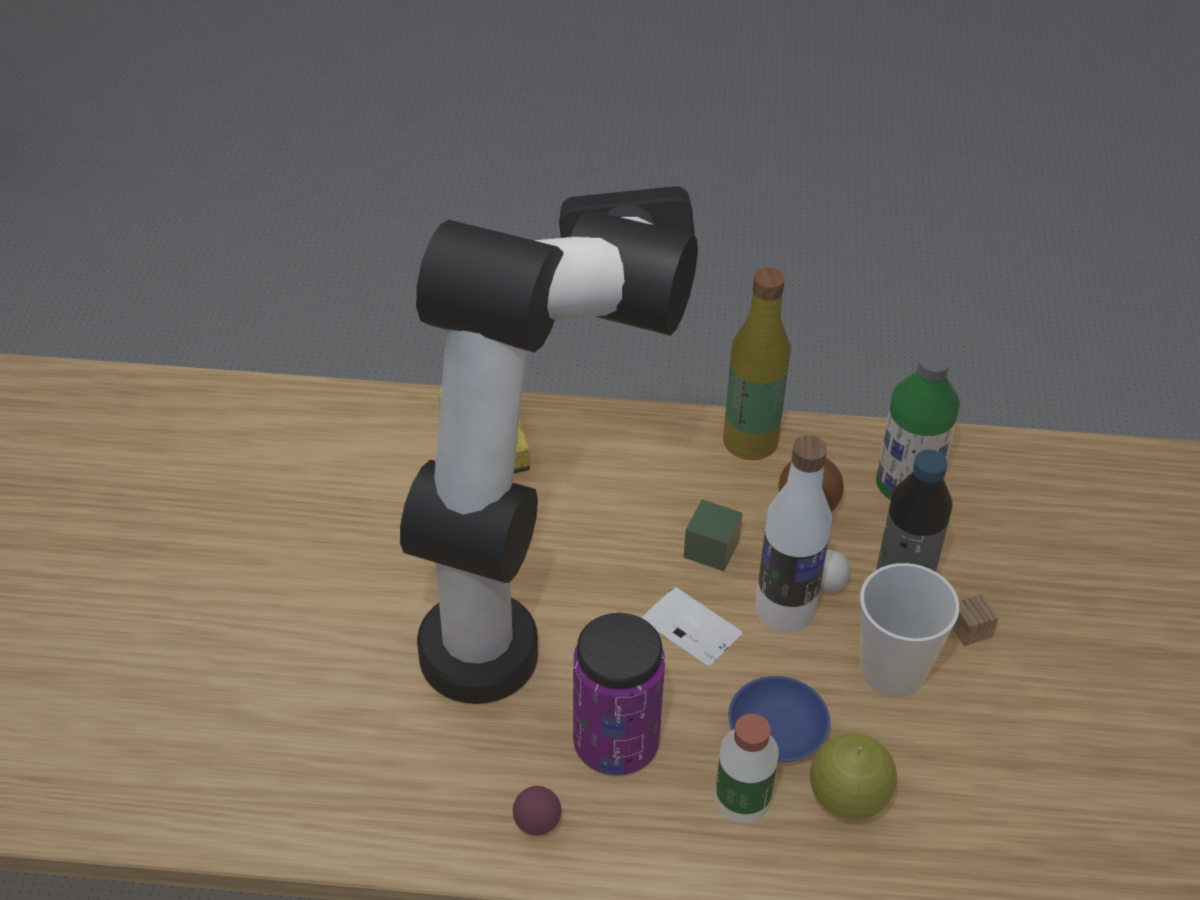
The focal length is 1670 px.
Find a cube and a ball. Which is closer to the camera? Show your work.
Cube: at (712, 535), depth ≈ 165.4 cm
Ball: at (537, 810), depth ≈ 144.5 cm
Compare the depths: 144.5 < 165.4
Closer to the camera: ball
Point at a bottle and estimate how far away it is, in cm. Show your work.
Position in the image: (746, 770)
Endpoints: (718, 764), (775, 772)
Apparent size = √((775 - 718)² + (772 - 764)²) = 58 px
Actual size ≈ 4.9 cm
Depth = focal length × actual size / apparent size = 1670 × 4.9 / 58 = 141.1 cm
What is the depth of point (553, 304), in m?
1.347
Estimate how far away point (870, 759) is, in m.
1.450
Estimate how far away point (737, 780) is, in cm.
143.7
